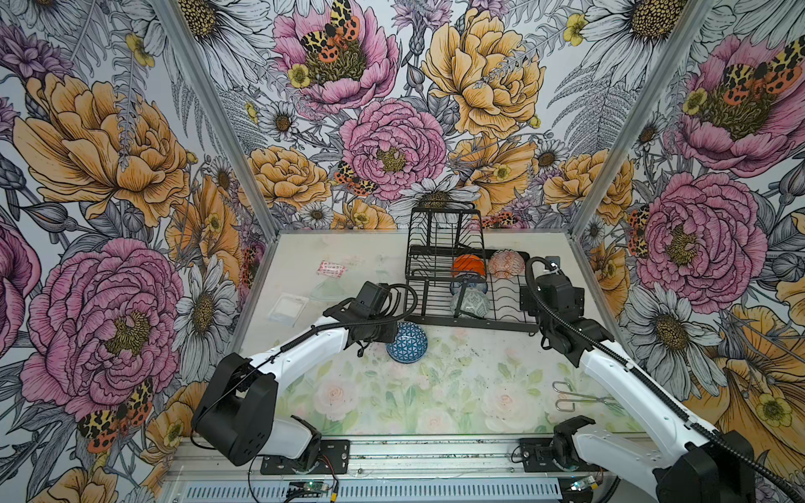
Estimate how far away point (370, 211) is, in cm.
120.9
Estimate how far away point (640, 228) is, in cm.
93.7
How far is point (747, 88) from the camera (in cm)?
64.1
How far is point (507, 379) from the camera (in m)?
0.878
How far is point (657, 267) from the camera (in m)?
0.874
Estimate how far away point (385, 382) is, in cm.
87.0
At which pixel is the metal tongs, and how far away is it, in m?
(554, 383), 0.868 m
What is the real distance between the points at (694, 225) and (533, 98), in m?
0.521
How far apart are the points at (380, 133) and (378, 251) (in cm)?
43.1
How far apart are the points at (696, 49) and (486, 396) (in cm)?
98.7
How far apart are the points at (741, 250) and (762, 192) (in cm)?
11.7
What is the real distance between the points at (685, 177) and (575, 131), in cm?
32.0
